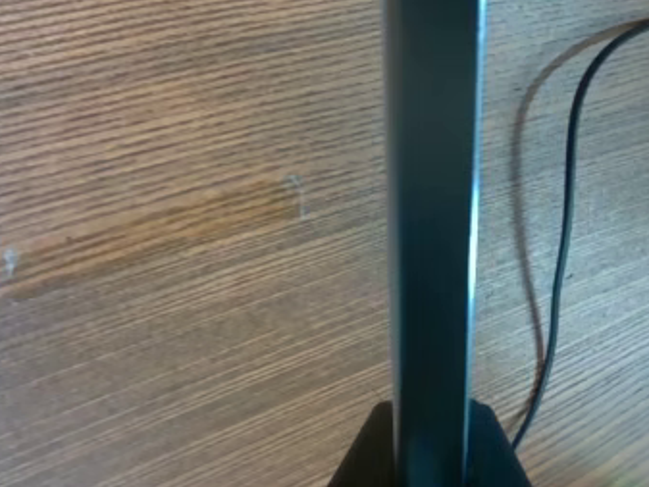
the point at (515, 137) depth from viewpoint:
247 millimetres
nearer of the point at (81, 426) and the point at (195, 41):
the point at (195, 41)
the point at (551, 328) camera depth:
293 millimetres
the point at (95, 158) z distance from camera:
196 millimetres
the point at (97, 426) camera depth:
230 millimetres
the point at (77, 451) distance to camera:
231 millimetres
Distance (the point at (97, 426), the point at (77, 451)):
11 millimetres
